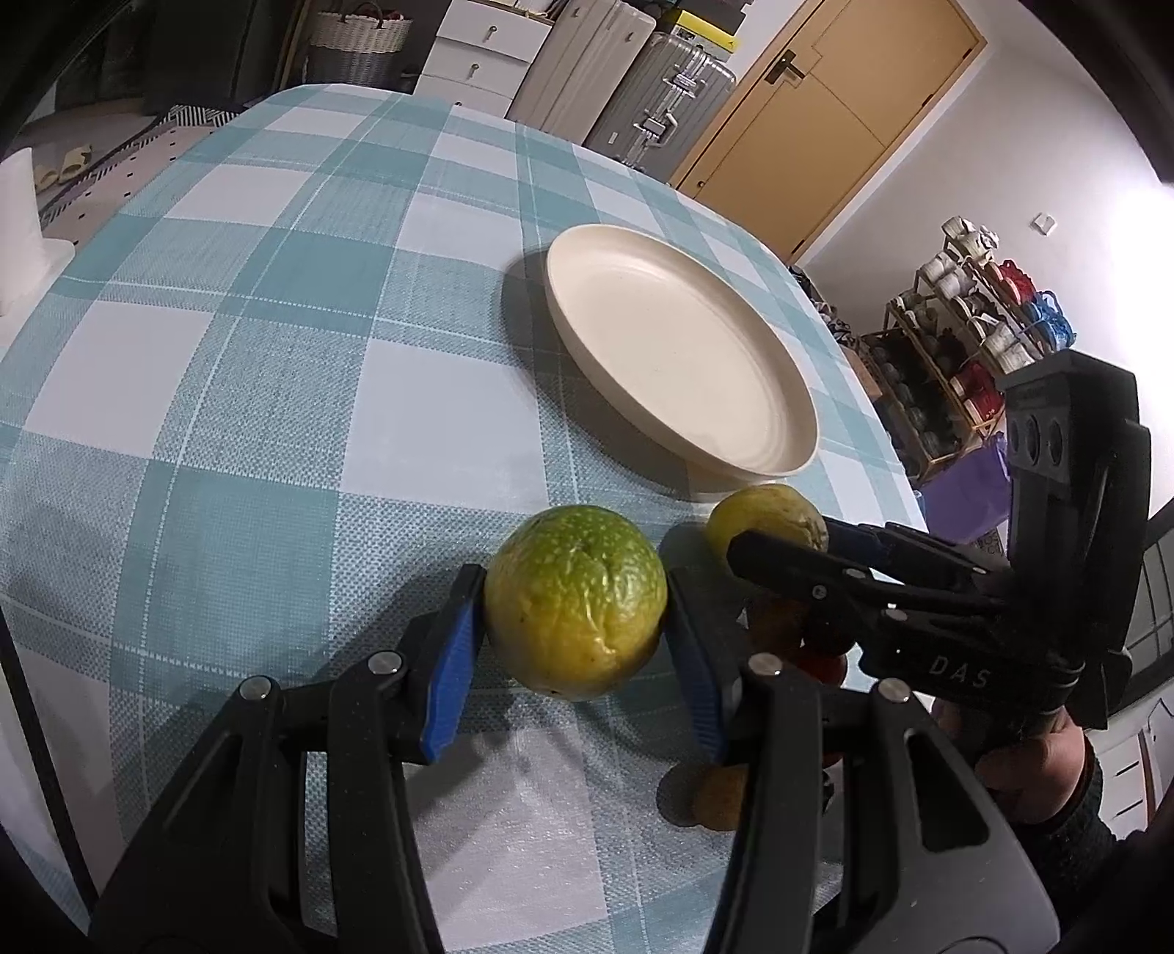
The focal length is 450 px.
required jaw opening for the green passion fruit: 4.3 cm
closer to camera (the checked tablecloth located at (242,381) vs the green passion fruit): the green passion fruit
